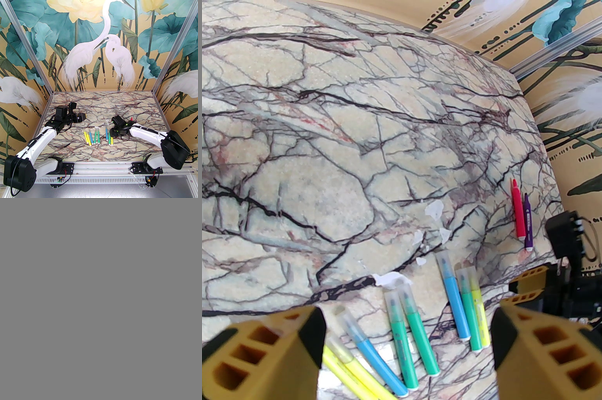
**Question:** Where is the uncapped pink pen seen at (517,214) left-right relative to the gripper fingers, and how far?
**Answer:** Roughly 8.8 in to the right.

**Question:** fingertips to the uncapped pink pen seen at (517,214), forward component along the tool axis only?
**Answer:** The uncapped pink pen seen at (517,214) is 12.7 in ahead.

